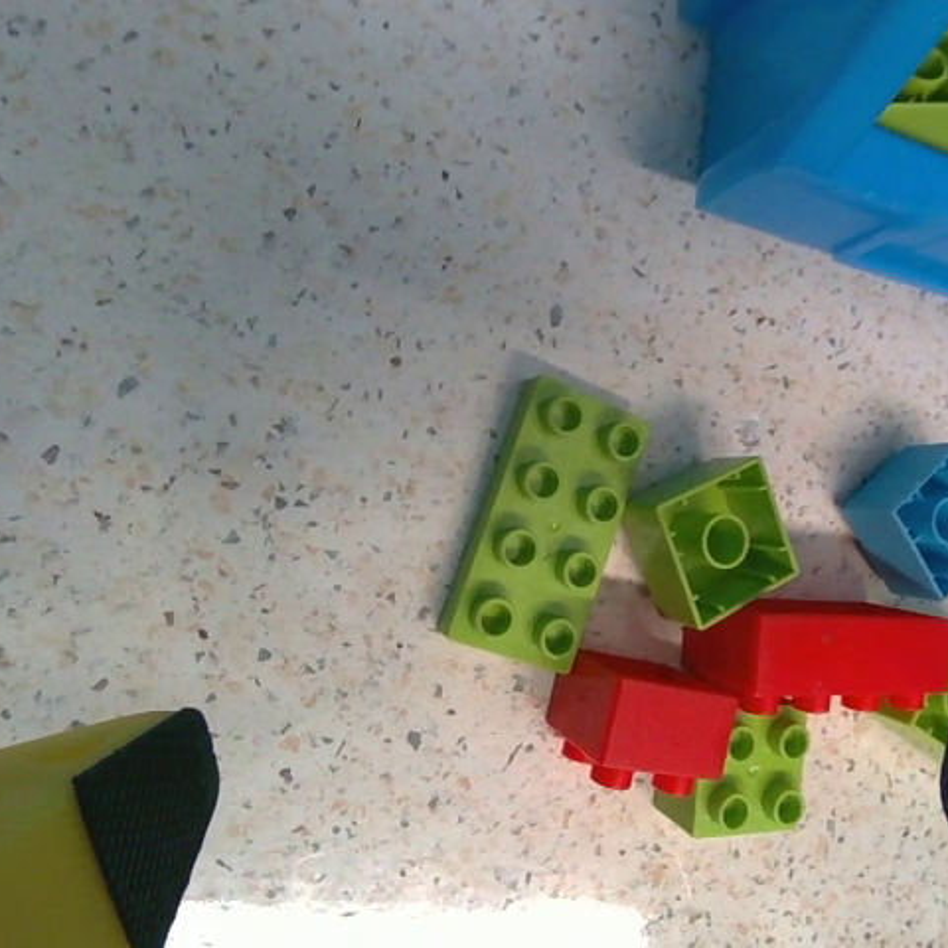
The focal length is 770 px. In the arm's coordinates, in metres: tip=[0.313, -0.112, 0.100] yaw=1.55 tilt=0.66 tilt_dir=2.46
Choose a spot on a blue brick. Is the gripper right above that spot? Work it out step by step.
Blue brick: pixel (921, 518)
Where the gripper would land: (410, 636)
Offset right in the image ≈ 0.135 m
Offset up in the image ≈ 0.027 m
Image right, in the arm's axes = (cos(yaw), sin(yaw)) = (cos(1.55), sin(1.55)) = (0.021, 1.000)
Image up, in the arm's axes = (-sin(yaw), cos(yaw)) = (-1.000, 0.021)
Move = offset right × image right + offset up × image up = 0.135 × (0.021, 1.000) + 0.027 × (-1.000, 0.021) = (-0.024, 0.136) m
Target = tip + move = (0.313, -0.112) + (-0.024, 0.136) = (0.289, 0.024) m
Length of the move = √((-0.024)² + 0.136²) = 0.138 m
Lined up (within 0.02 m)? 0.138 ≥ 0.02, so no
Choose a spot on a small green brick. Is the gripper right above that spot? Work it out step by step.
Small green brick: pixel (532, 567)
Where the gripper would land: (410, 636)
Offset right in the image ≈ 0.026 m
Offset up in the image ≈ 0.016 m
Image right, in the arm's axes = (cos(yaw), sin(yaw)) = (cos(1.55), sin(1.55)) = (0.021, 1.000)
Image up, in the arm's axes = (-sin(yaw), cos(yaw)) = (-1.000, 0.021)
Move = offset right × image right + offset up × image up = 0.026 × (0.021, 1.000) + 0.016 × (-1.000, 0.021) = (-0.015, 0.026) m
Target = tip + move = (0.313, -0.112) + (-0.015, 0.026) = (0.298, -0.086) m
Length of the move = √((-0.015)² + 0.026²) = 0.030 m
Lined up (within 0.02 m)? 0.030 ≥ 0.02, so no
